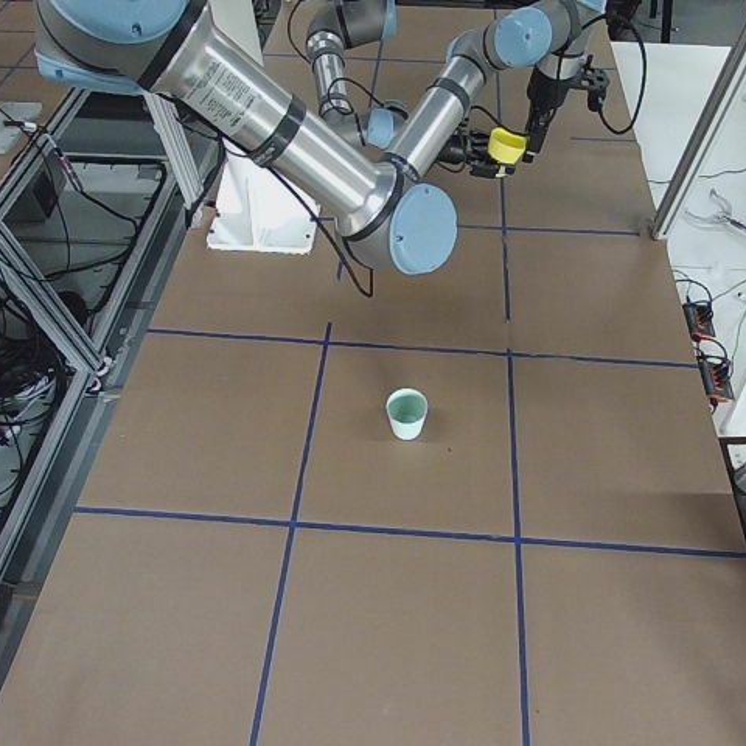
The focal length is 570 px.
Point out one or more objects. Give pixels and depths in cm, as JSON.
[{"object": "orange black connector strip", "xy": [715, 373], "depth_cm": 128.3}]
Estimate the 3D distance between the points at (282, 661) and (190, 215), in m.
1.07
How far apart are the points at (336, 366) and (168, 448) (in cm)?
36.7
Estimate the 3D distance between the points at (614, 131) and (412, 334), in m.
0.98
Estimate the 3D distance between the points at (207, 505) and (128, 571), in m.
0.16
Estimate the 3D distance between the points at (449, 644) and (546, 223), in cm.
103.0
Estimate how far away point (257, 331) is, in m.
1.27
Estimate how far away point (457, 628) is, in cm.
92.8
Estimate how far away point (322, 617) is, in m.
0.94
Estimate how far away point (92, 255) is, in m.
2.43
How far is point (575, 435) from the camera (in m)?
1.13
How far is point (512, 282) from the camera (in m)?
1.36
